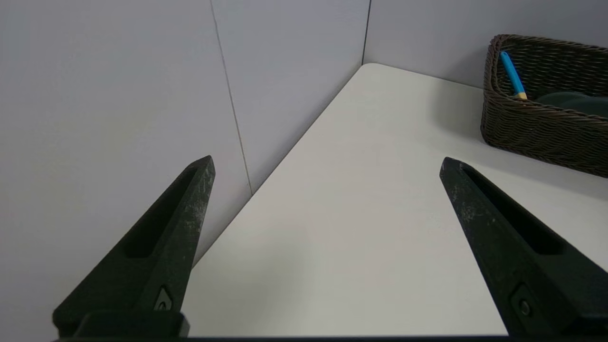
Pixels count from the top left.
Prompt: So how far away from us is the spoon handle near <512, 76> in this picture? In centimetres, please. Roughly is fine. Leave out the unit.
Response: 47

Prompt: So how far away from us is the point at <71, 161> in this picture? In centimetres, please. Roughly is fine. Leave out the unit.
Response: 19

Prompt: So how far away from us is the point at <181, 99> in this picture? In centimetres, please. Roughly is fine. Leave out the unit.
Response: 25

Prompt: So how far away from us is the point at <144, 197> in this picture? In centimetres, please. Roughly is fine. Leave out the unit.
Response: 25

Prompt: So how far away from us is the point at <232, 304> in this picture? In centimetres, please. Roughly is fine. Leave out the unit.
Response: 31

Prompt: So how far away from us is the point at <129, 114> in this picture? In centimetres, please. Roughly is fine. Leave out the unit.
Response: 21

